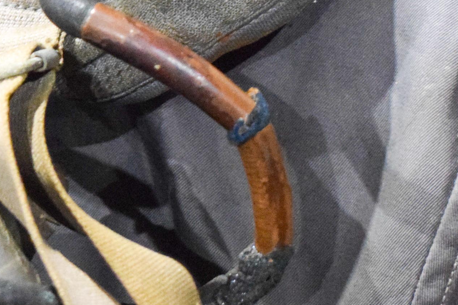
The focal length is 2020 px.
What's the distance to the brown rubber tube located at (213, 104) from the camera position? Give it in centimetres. 47.4
